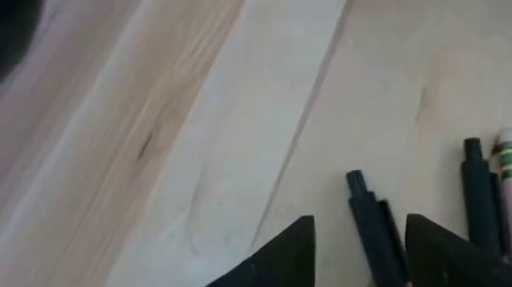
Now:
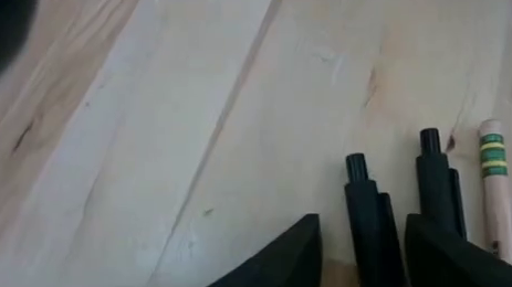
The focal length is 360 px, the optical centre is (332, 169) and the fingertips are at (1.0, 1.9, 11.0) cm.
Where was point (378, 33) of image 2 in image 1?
[427, 61]
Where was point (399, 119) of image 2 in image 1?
[448, 130]
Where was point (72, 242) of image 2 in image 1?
[181, 234]
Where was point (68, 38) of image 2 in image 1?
[174, 68]
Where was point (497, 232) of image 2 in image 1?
out of view
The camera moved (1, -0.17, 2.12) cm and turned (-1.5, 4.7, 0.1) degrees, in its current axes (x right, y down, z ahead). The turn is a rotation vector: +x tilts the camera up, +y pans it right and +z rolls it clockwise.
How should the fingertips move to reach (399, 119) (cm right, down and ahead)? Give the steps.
In image 1: (448, 130)
Lens distortion: small
Without the rotation = (448, 130) rotated by (1.5, -4.7, -0.1) degrees = (416, 121)
Parallax in x = 416 - 399 = 17 px
Pixels from centre = 416 - 332 = 84 px
Depth = (focal length * move right - pixels from centre * move ahead) / parallax = (360 * 1 - 84 * 2.12) / 17 = (360 - 178.08) / 17 = 181.92 / 17 = 10.7 cm
Right of the camera = (x - centre x) * depth / focal length = (399 - 332) * 10.7 / 360 = 2.0 cm
Down from the camera = (y - centre y) * depth / focal length = (119 - 169) * 10.7 / 360 = -1.5 cm
From the fingertips = (right, down, depth) - fingertips = (2.0, -1.5, 10.7) - (1.0, 1.9, 11.0) = (1.0, -3.4, -0.3) cm
If I closed now, would that point be between the fingertips? no
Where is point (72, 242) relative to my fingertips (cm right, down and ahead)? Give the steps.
In image 1: (181, 234)
Lens distortion: small
Without the rotation = (181, 234) rotated by (1.5, -4.7, -0.1) degrees = (146, 227)
Parallax in x = 146 - 72 = 74 px
Pixels from centre = 146 - 332 = -186 px
Depth = (focal length * move right - pixels from centre * move ahead) / parallax = (360 * 1 - (-186) * 2.12) / 74 = (360 - (-394.32)) / 74 = 754.32 / 74 = 10.2 cm
Right of the camera = (x - centre x) * depth / focal length = (72 - 332) * 10.2 / 360 = -7.4 cm
Down from the camera = (y - centre y) * depth / focal length = (242 - 169) * 10.2 / 360 = 2.1 cm
From the fingertips = (right, down, depth) - fingertips = (-7.4, 2.1, 10.2) - (1.0, 1.9, 11.0) = (-8.4, 0.2, -0.8) cm
If I closed now, would that point be between the fingertips? no
